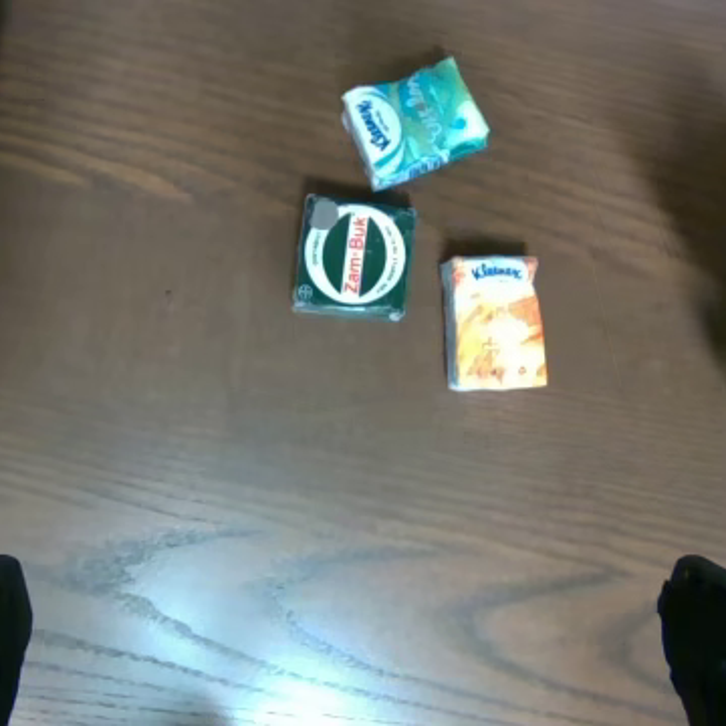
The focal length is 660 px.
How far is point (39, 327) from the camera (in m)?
0.366
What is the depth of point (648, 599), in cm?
38.8
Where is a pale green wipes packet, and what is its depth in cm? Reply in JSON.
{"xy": [412, 119], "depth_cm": 35.7}
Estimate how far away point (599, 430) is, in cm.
39.2
